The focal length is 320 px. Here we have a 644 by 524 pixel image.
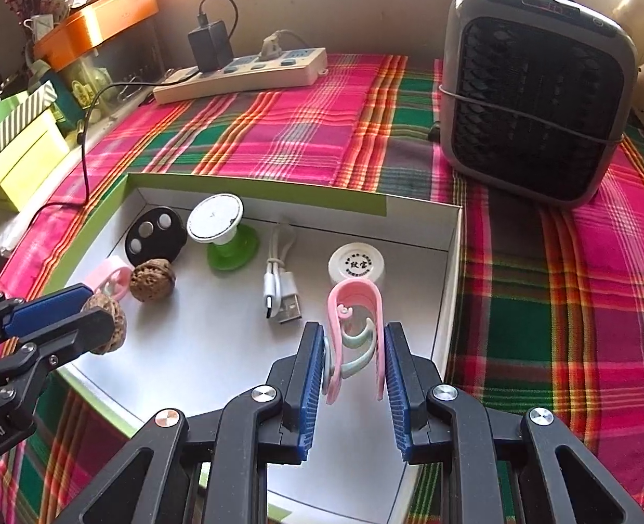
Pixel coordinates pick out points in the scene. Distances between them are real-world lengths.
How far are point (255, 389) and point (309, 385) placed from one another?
1.5 centimetres

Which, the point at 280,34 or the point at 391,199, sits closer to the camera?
the point at 391,199

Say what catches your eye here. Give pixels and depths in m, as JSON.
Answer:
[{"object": "pink hook clip", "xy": [355, 319], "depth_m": 0.137}]

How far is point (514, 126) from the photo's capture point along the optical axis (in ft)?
0.476

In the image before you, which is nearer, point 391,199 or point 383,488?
point 383,488

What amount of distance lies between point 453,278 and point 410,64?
343mm

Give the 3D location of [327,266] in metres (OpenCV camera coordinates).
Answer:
(0.003, 0.002, 0.174)

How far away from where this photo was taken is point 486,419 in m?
0.065

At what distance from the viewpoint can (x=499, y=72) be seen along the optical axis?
0.129m

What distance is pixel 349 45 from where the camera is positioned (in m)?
0.406

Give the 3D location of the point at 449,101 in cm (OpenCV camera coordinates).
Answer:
(7.4, -9.5, 16.2)

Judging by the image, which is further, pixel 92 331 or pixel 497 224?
pixel 497 224

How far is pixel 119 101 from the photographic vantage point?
0.449m

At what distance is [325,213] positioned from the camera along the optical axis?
176 millimetres

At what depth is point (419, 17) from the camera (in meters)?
0.336

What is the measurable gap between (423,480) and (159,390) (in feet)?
0.448

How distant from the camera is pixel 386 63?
13.69 inches

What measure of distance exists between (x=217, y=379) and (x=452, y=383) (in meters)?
0.113
